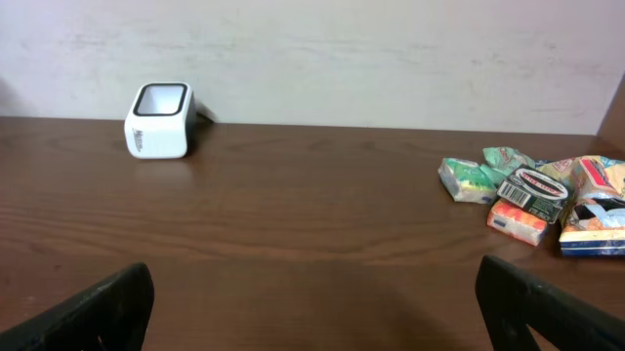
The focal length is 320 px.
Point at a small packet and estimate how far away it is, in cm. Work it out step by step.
Position in the image: (467, 183)
Endpoints: (441, 178), (491, 183)
Size in the image = √((491 - 441)² + (183 - 178)²) = 50 px
Real size ≈ 6.4 cm
Distance from the camera = focal length · real size / size in the image = 320 · 6.4 / 50 = 41.0 cm
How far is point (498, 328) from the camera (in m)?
0.085
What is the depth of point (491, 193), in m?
0.404
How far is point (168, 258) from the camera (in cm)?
32.2
